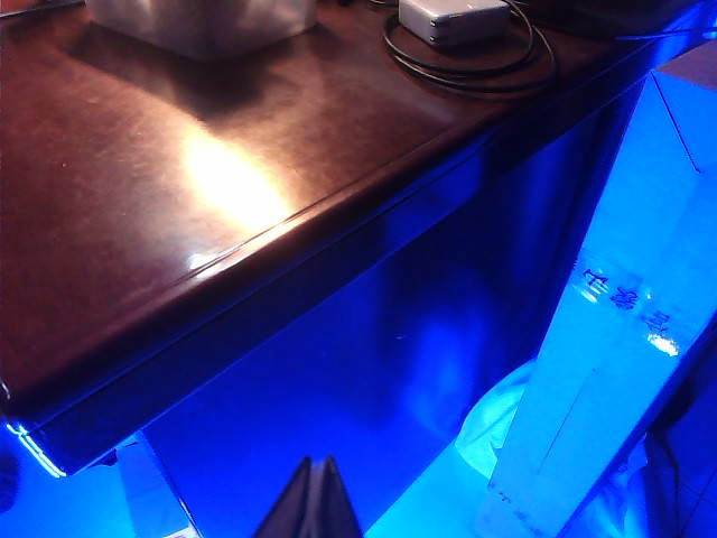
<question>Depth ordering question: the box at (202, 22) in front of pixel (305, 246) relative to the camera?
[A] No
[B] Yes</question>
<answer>[A] No</answer>
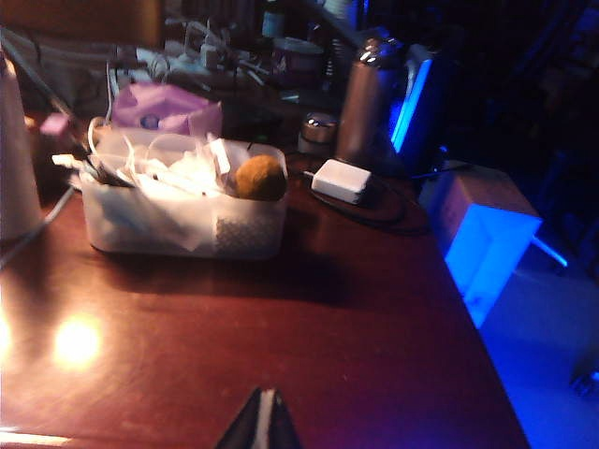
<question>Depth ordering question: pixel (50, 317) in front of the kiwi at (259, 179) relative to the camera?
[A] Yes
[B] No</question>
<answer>[A] Yes</answer>
